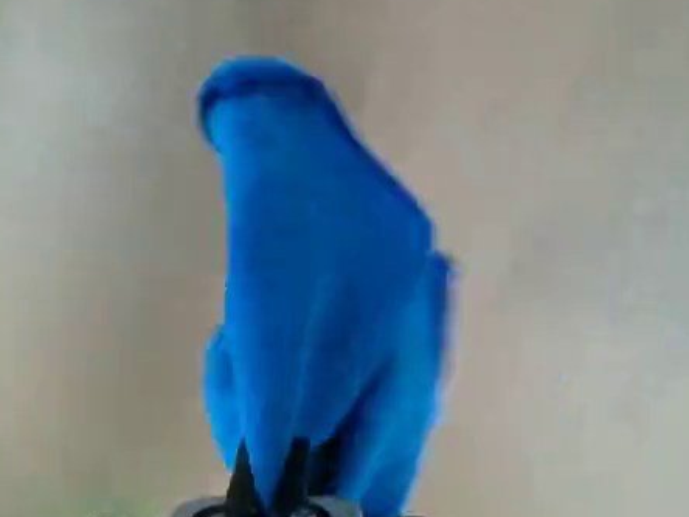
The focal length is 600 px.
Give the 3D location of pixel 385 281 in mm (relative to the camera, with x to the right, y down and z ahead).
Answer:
(11, 6, 169)

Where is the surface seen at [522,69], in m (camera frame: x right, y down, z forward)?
(0.107, -0.115, 0.367)

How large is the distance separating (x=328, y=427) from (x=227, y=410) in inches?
1.39

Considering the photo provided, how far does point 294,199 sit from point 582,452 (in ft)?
1.23

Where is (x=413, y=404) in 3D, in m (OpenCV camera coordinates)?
(0.019, 0.040, 0.167)

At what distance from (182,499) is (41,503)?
0.522 feet

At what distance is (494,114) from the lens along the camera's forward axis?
1.244 feet

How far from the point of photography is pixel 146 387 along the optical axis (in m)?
0.50

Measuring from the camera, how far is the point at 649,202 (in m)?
0.38

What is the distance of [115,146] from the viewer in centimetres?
43.1

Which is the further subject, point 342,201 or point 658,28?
point 658,28

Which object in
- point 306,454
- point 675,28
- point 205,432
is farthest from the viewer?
point 205,432

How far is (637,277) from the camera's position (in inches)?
15.70

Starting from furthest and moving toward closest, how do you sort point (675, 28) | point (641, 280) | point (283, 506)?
point (641, 280), point (675, 28), point (283, 506)

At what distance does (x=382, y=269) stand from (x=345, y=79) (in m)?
0.25

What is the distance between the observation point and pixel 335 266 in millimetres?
165

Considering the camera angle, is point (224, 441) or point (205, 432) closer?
point (224, 441)

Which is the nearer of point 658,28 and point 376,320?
point 376,320

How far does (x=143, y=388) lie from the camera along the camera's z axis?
0.50 m

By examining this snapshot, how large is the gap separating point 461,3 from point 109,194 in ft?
0.93

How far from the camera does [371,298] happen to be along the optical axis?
165mm

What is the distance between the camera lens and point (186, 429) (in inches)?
20.07

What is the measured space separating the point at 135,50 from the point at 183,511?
0.37 metres
